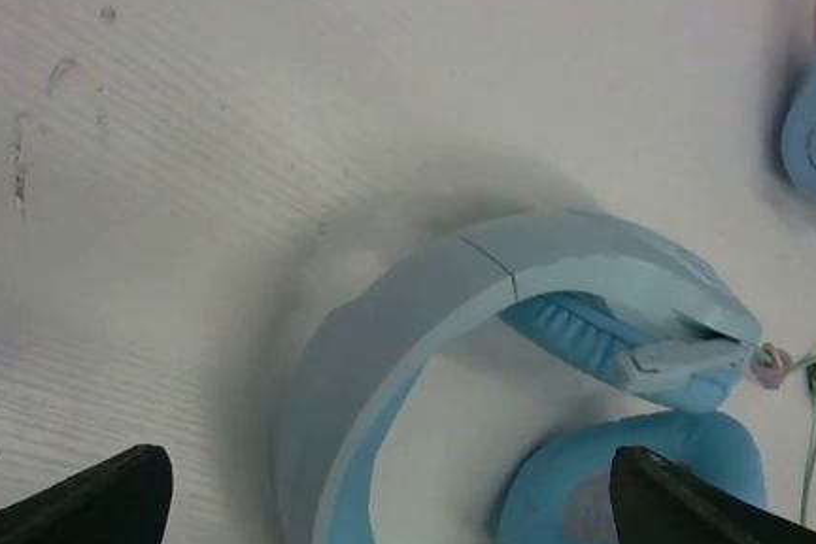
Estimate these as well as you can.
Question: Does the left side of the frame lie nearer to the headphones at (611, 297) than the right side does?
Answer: no

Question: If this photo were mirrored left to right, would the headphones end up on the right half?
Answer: no

